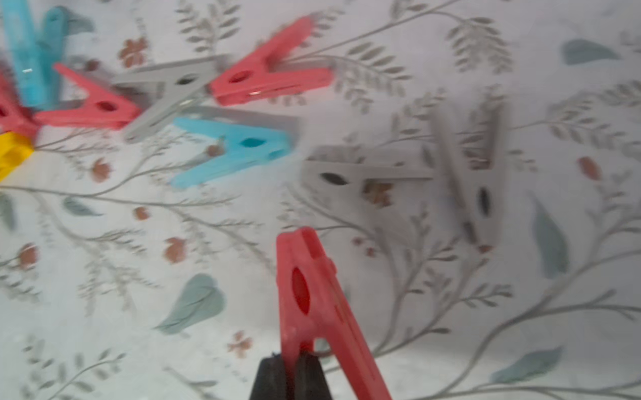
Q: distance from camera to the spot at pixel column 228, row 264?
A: I'd say 0.152 m.
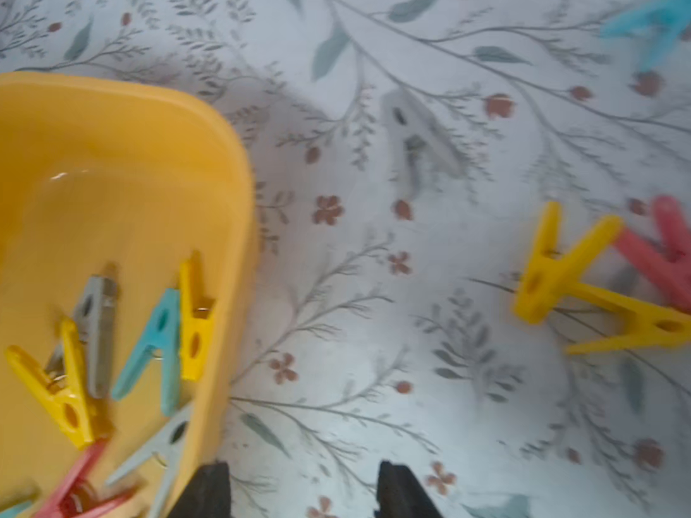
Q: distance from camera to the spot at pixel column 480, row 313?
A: I'd say 0.213 m.
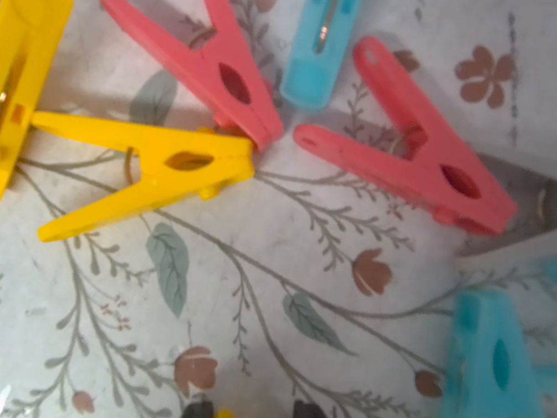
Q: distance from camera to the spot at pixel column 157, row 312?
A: I'd say 0.098 m.
